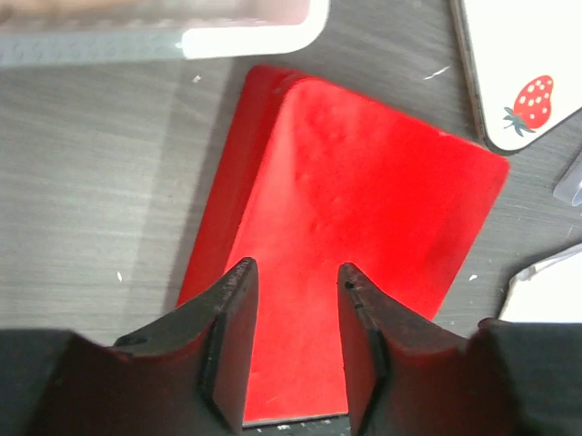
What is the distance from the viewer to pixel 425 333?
78 millimetres

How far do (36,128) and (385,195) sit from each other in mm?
212

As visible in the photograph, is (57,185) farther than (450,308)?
No

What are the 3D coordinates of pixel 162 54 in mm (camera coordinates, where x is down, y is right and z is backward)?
(-68, -53, -165)

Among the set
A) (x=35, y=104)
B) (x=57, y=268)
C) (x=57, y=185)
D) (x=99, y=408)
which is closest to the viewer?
(x=99, y=408)

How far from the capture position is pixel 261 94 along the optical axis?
224mm

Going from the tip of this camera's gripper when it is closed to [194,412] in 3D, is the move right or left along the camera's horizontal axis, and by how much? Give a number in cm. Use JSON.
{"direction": "left", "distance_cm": 1.8}

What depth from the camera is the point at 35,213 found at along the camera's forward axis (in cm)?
24.8

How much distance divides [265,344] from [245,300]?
0.160 metres

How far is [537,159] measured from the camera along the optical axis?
0.400m

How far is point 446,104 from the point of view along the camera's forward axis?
0.329 meters

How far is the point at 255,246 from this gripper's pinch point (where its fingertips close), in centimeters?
8.5

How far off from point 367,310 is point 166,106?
0.676ft

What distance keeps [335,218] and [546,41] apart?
268mm

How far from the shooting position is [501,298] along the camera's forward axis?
0.478 metres

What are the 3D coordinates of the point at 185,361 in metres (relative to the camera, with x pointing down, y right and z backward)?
(0.022, -0.016, -0.061)

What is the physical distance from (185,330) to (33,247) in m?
0.226

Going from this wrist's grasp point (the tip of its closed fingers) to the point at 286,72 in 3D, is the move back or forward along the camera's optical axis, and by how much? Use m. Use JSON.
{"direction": "forward", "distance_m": 0.063}

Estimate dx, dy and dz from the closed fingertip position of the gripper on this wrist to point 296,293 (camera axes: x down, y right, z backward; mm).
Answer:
(31, 2, -108)

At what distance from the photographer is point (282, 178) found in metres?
0.220

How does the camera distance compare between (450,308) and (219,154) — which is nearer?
(219,154)

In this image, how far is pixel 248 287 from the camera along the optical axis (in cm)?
12.5

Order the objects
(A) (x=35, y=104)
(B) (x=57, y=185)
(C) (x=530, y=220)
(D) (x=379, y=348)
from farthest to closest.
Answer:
(C) (x=530, y=220)
(B) (x=57, y=185)
(A) (x=35, y=104)
(D) (x=379, y=348)

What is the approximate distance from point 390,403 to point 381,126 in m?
0.191

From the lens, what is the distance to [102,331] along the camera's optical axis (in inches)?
11.70

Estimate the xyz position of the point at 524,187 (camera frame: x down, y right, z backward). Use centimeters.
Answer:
(-3.3, 25.0, -41.0)
